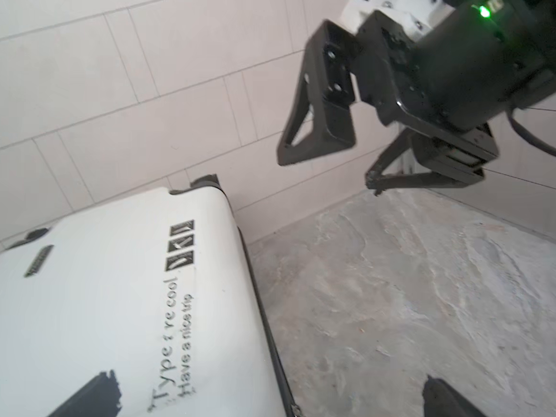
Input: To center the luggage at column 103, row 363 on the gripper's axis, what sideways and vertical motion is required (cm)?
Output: 11.5 cm left; 10.8 cm down
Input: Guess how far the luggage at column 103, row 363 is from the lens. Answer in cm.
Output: Roughly 22.8 cm
